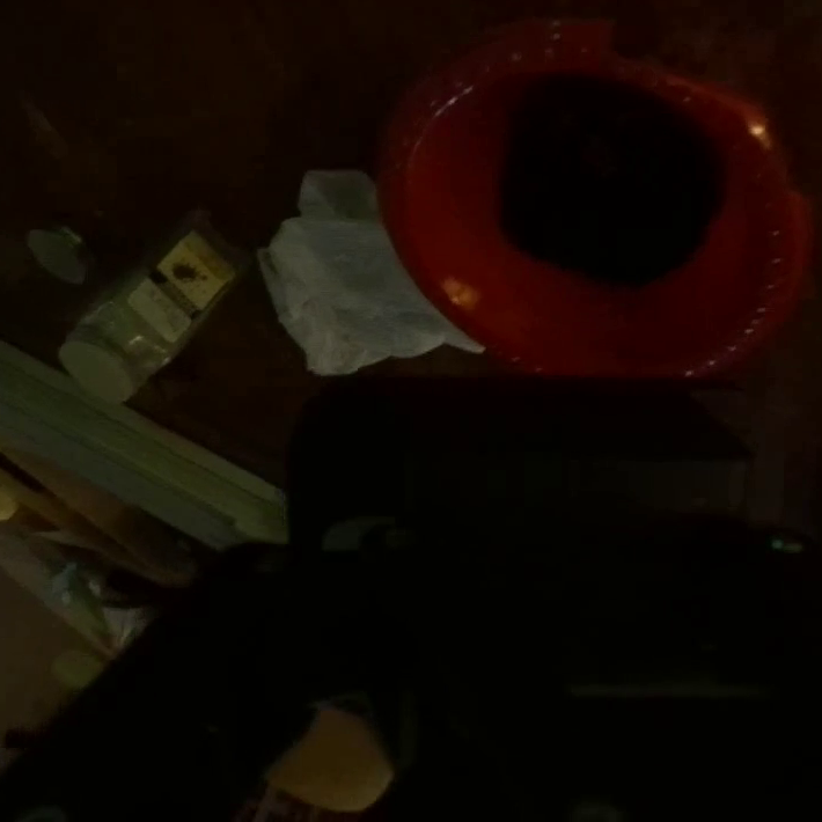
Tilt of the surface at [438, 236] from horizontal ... 62 degrees
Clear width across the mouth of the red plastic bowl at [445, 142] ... 13 cm
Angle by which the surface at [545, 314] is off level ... 62 degrees
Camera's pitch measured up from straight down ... 56 degrees
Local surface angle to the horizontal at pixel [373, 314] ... 5 degrees
